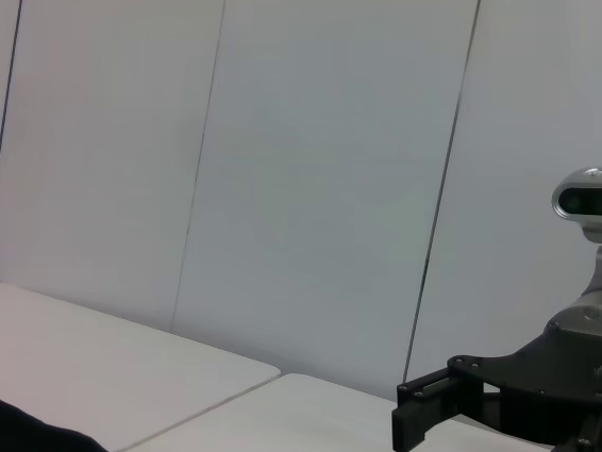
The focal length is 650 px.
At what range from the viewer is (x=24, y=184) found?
1.105 meters

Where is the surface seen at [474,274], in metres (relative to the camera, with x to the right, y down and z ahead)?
(0.228, 0.064, 0.863)

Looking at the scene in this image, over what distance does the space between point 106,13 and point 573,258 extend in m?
0.789

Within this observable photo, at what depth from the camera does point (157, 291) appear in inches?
40.23

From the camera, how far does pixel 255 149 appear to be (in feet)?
3.164

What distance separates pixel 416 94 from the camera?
887mm

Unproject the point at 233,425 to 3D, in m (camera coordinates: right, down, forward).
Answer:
(-0.072, 0.213, 0.688)

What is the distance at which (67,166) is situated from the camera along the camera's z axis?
1076mm

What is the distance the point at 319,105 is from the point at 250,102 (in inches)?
4.28

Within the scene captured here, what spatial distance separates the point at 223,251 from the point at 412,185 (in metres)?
0.300

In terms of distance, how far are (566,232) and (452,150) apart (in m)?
0.175

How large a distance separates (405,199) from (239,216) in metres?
0.250

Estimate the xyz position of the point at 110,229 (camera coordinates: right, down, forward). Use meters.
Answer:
(-0.311, 0.005, 1.050)

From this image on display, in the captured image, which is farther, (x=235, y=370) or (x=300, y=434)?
(x=235, y=370)

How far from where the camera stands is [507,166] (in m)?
0.848

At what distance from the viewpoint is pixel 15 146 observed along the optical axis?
1110 mm

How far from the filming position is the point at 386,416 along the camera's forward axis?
2.663 ft

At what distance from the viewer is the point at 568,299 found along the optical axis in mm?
825

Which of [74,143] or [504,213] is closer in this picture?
[504,213]

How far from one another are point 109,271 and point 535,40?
715mm
